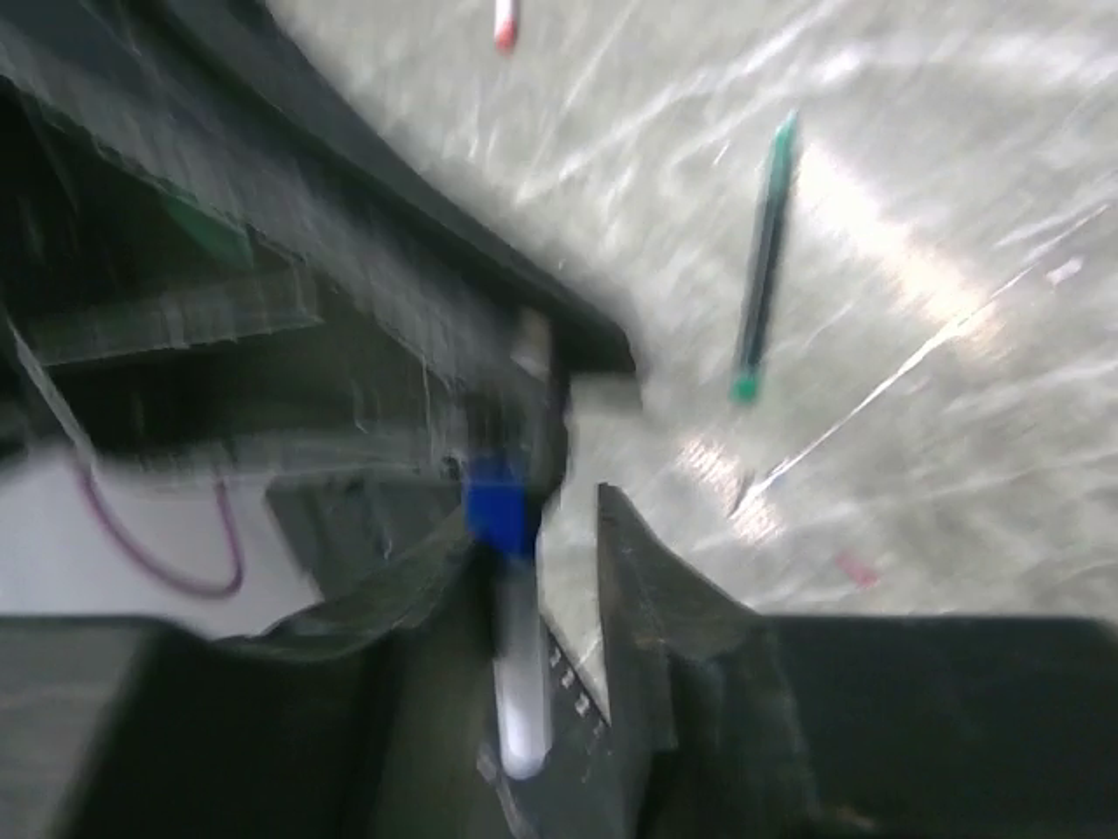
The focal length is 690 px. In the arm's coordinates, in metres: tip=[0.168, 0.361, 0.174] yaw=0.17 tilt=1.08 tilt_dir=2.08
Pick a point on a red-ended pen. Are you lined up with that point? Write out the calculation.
Red-ended pen: at (502, 30)
Where the gripper would land, going straight down: (765, 497)
Error right in the image ≈ -0.132 m
Error up in the image ≈ 0.251 m
Image right, in the arm's axes = (cos(yaw), sin(yaw)) = (cos(0.17), sin(0.17)) = (0.986, 0.169)
Image up, in the arm's axes = (-sin(yaw), cos(yaw)) = (-0.169, 0.986)
Move = error right · image right + error up · image up = -0.132 · (0.986, 0.169) + 0.251 · (-0.169, 0.986) = (-0.173, 0.225) m
New position = tip + move = (0.168, 0.361) + (-0.173, 0.225) = (-0.005, 0.586) m
Length of the move = √((-0.173)² + 0.225²) = 0.284 m
Lined up (within 0.02 m)? 0.284 ≥ 0.02, so no
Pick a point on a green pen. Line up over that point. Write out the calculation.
Green pen: at (771, 228)
Where the gripper would land, going straight down: (765, 497)
Error right in the image ≈ 0.007 m
Error up in the image ≈ 0.113 m
Image right, in the arm's axes = (cos(yaw), sin(yaw)) = (cos(0.17), sin(0.17)) = (0.986, 0.169)
Image up, in the arm's axes = (-sin(yaw), cos(yaw)) = (-0.169, 0.986)
Move = error right · image right + error up · image up = 0.007 · (0.986, 0.169) + 0.113 · (-0.169, 0.986) = (-0.012, 0.113) m
New position = tip + move = (0.168, 0.361) + (-0.012, 0.113) = (0.156, 0.474) m
Length of the move = √((-0.012)² + 0.113²) = 0.114 m
Lined up to begin with (within 0.02 m)? 0.114 ≥ 0.02, so no
